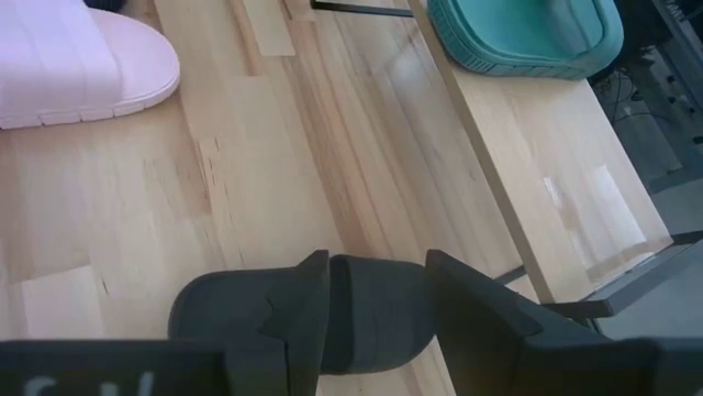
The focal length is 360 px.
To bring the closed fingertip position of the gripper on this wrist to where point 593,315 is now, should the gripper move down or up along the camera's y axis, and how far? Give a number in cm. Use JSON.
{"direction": "down", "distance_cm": 5.4}

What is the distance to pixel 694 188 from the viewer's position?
2.490m

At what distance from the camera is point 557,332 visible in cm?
5.9

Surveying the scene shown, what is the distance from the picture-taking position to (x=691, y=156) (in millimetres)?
2039

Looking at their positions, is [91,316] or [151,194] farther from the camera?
[151,194]

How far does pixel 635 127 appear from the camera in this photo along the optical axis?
2233 mm

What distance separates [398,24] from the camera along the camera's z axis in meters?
0.500

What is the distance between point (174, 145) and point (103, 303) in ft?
0.450

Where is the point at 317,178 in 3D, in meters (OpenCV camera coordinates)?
(-0.031, -0.022, 0.362)

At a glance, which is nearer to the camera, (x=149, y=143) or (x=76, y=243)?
(x=76, y=243)

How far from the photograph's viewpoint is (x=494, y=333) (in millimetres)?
66

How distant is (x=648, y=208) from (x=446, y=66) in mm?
248

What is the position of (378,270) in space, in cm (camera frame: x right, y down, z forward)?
(2.4, 5.8, 29.6)

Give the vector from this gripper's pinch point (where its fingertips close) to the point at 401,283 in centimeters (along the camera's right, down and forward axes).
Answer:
(3.4, 5.2, 19.3)

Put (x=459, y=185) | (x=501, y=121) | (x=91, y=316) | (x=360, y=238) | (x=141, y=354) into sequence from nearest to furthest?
(x=141, y=354) < (x=91, y=316) < (x=501, y=121) < (x=360, y=238) < (x=459, y=185)

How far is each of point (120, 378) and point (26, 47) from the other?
30.1cm

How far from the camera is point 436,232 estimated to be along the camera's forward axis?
402 millimetres

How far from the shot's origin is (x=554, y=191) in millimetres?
289

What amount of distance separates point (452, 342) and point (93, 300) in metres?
0.266

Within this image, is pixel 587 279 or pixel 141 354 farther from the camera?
pixel 587 279

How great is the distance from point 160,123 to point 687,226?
3067mm

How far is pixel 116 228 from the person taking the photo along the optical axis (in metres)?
0.272

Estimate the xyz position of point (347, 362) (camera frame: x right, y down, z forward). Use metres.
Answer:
(-0.001, 0.115, 0.253)

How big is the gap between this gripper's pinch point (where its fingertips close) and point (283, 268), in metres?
0.205

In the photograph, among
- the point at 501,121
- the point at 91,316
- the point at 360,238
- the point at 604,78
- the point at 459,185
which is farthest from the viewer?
the point at 604,78

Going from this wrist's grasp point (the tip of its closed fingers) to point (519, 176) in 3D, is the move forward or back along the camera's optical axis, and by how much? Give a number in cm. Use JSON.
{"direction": "forward", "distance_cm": 16.7}

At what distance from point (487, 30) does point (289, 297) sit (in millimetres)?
277
